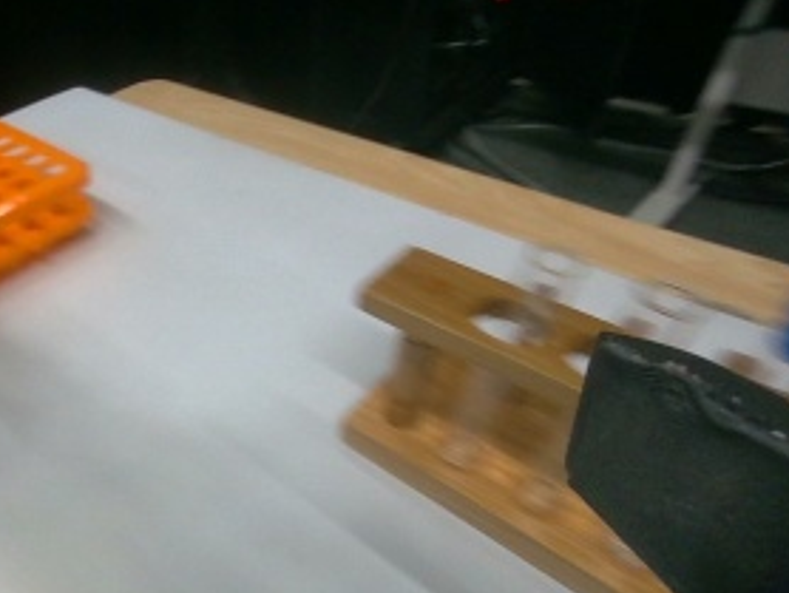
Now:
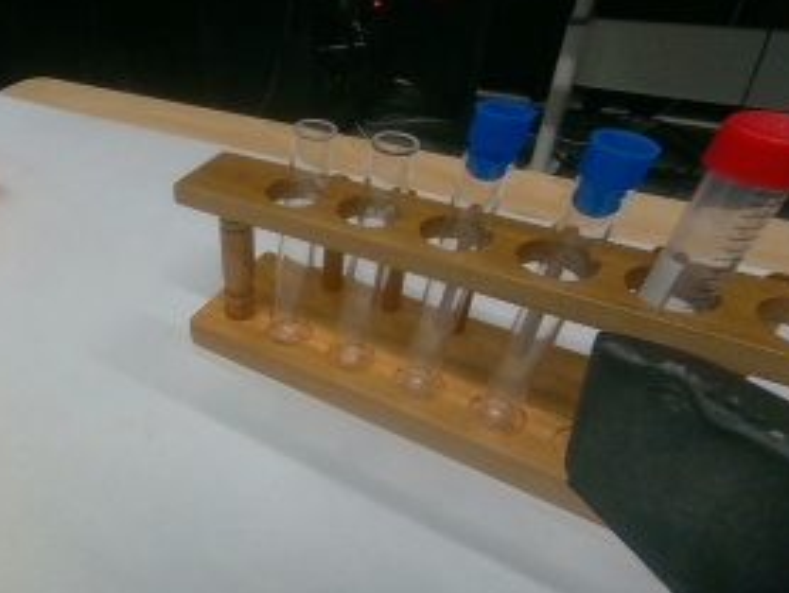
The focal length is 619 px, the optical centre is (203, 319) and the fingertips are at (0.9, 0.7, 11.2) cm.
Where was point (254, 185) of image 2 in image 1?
[453, 302]
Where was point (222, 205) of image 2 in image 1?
[414, 323]
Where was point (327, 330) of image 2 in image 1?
[516, 461]
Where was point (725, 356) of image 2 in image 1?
out of view
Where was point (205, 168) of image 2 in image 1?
[396, 271]
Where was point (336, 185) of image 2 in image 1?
[562, 316]
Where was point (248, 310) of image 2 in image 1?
[414, 419]
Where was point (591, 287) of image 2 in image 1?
out of view
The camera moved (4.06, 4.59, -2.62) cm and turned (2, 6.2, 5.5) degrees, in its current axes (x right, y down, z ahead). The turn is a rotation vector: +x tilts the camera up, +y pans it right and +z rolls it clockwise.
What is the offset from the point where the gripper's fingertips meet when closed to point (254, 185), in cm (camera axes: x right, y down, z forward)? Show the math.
In image 1: (453, 302)
Lens distortion: small
Corrected for the turn = (453, 302) rotated by (-2, -6.2, -5.5) degrees = (376, 304)
Parallax in x = 376 - 254 = 122 px
Pixels from centre = 376 - 203 = 173 px
Depth = (focal length * move right - pixels from centre * move ahead) / parallax = (619 * 4.06 - 173 * (-2.62)) / 122 = (2513.14 - (-453.26)) / 122 = 2966.4 / 122 = 24.3 cm
Right of the camera = (x - centre x) * depth / focal length = (254 - 203) * 24.3 / 619 = 2.0 cm
Down from the camera = (y - centre y) * depth / focal length = (185 - 319) * 24.3 / 619 = -5.3 cm
From the fingertips = (right, down, depth) - fingertips = (2.0, -5.3, 24.3) - (0.9, 0.7, 11.2) = (1.1, -6.0, 13.1) cm
Between the fingers? no
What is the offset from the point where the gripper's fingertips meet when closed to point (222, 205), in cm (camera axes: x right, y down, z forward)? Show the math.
In image 1: (414, 323)
Lens distortion: small
Corrected for the turn = (414, 323) rotated by (-2, -6.2, -5.5) degrees = (342, 328)
Parallax in y = 328 - 205 = 123 px
Pixels from centre = 328 - 319 = 9 px
Depth = (focal length * move down - pixels from centre * move ahead) / parallax = (619 * 4.59 - 9 * (-2.62)) / 123 = (2841.21 - (-23.58)) / 123 = 2864.79 / 123 = 23.3 cm
Right of the camera = (x - centre x) * depth / focal length = (222 - 203) * 23.3 / 619 = 0.7 cm
Down from the camera = (y - centre y) * depth / focal length = (205 - 319) * 23.3 / 619 = -4.3 cm
From the fingertips = (right, down, depth) - fingertips = (0.7, -4.3, 23.3) - (0.9, 0.7, 11.2) = (-0.2, -5.0, 12.1) cm
Between the fingers? no
